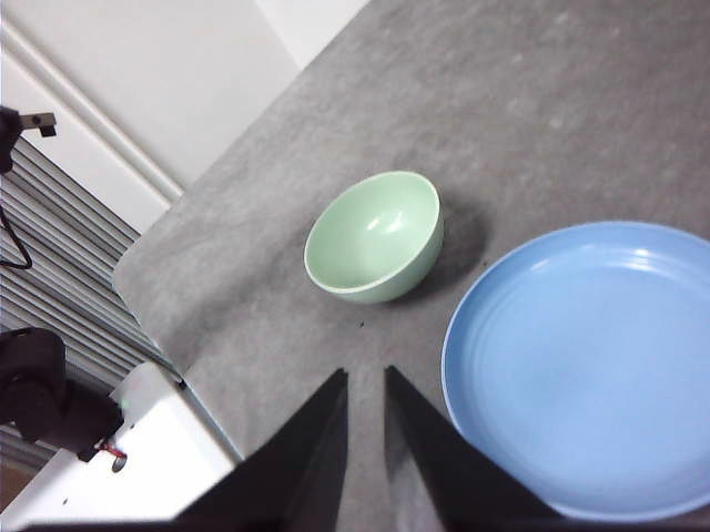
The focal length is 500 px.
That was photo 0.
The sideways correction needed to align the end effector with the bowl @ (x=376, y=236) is 1.3cm right.
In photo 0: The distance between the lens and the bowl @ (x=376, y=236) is 50.8cm.
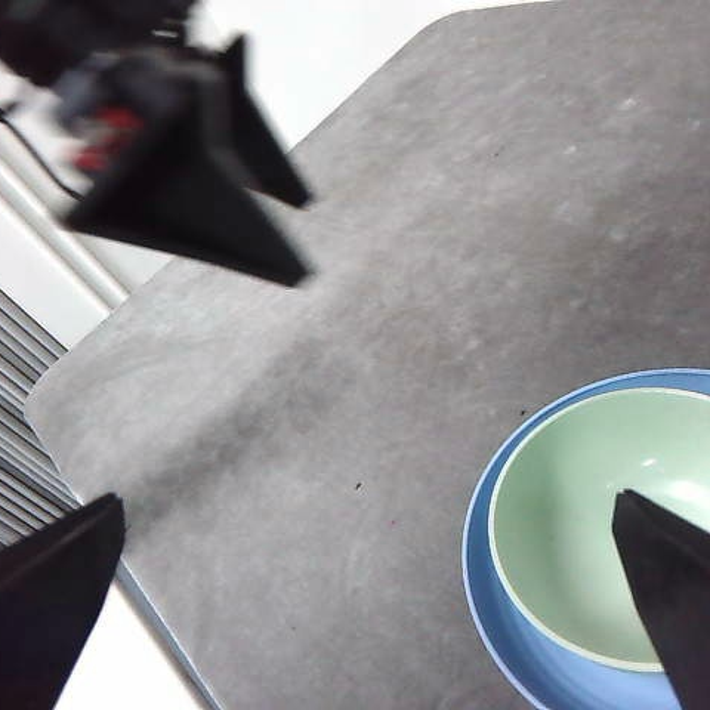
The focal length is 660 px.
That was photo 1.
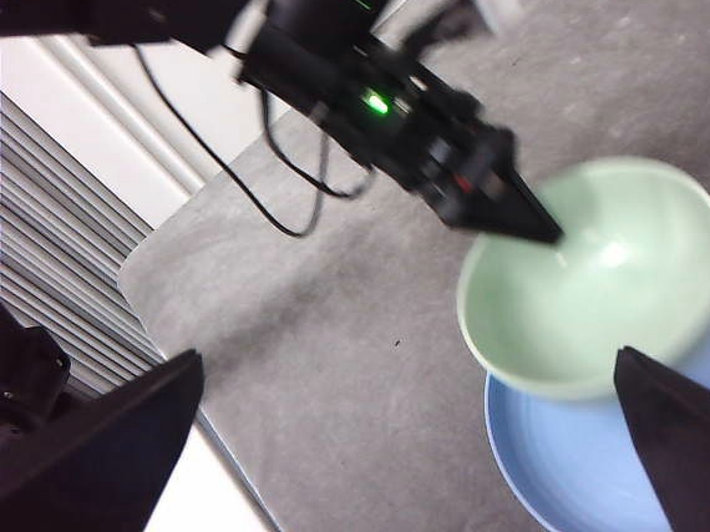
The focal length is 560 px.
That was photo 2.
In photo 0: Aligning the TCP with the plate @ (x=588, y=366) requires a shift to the right.
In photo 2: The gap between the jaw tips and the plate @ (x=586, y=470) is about 24.9cm.
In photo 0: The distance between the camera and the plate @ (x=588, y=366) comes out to 32.8cm.
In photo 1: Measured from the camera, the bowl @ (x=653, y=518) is 10.8cm away.
